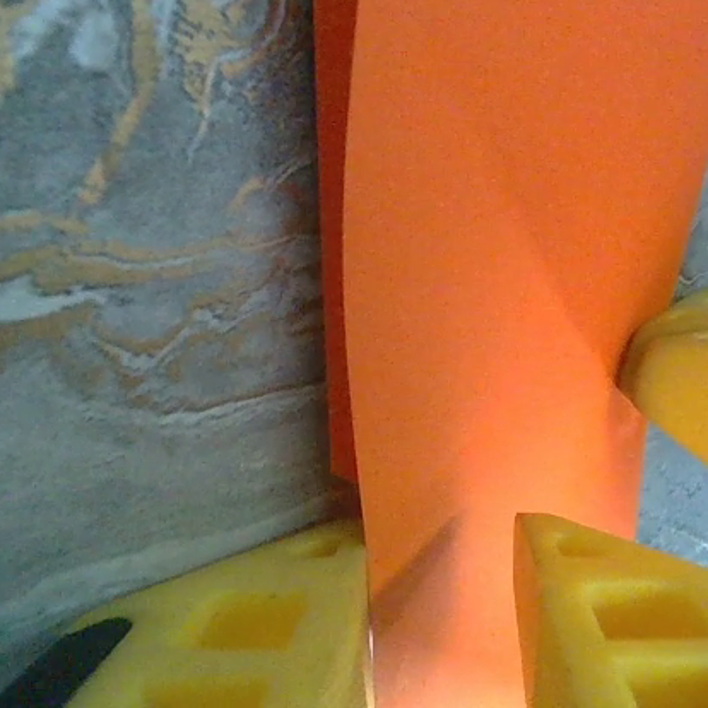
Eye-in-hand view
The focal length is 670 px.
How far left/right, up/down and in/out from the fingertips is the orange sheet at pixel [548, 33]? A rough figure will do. The orange sheet at pixel [548, 33] is 13 millimeters to the right, 65 millimeters up and 28 millimeters forward.
